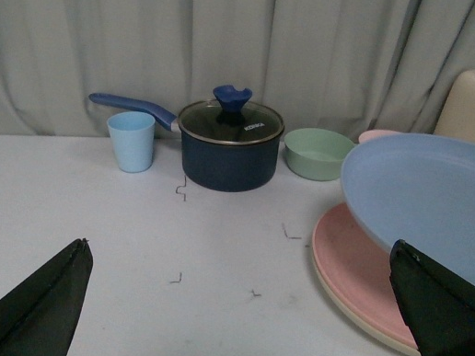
What's the horizontal offset of the pink plate at (352, 265) from the tool tip in this view? Report lengths in centimetres. 16.8 centimetres to the right
The distance from the gripper fingertips to the blue plate at (417, 188) is what? Report lengths in centimetres. 38.3 centimetres
How much approach distance remains between the fingertips and the pink plate at (352, 265)? Report lengths in centimetres. 23.2 centimetres
In the camera on the hand, the pink plate at (352, 265) is how much up or down from the gripper center line? Report lengths in centimetres. 24.3 centimetres down
